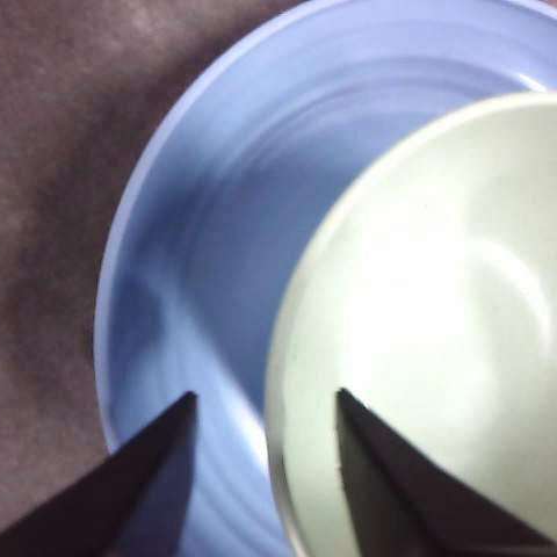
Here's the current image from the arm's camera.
> In the gripper's frame, what is the left/right and up/down move toward the blue plate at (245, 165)? A rough figure will do. Reply in plain English.
The move is 8mm to the left and 47mm up.
> What is the forward (approach-axis) distance from the jaw tips to the blue plate? A rough figure will do. Reply in plain English.
About 57mm along the axis.
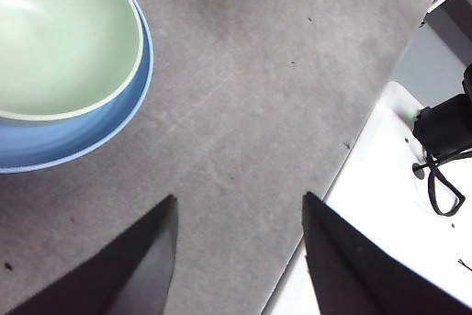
> In the gripper's frame, what is the left/right and up/down move toward the green bowl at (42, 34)? A rough figure will do. Reply in plain English.
The move is 144mm to the left and 14mm up.
> What is the forward (approach-axis) distance from the jaw tips to the green bowl? A rough figure will do. Reply in plain English.
About 196mm along the axis.
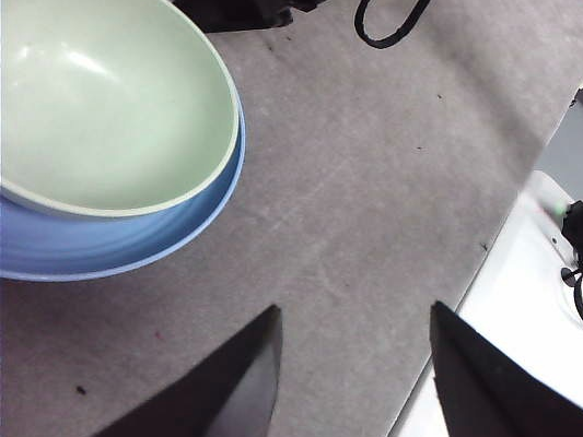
> In the gripper's frame, what is the left/right and up/down move toward the bowl at (120, 101)? A rough figure will do. Reply in plain English.
The move is 136mm to the left and 24mm up.
> What is the forward (approach-axis) distance from the jaw tips to the blue plate at (45, 247)? A rough figure will do. Reply in plain English.
About 96mm along the axis.
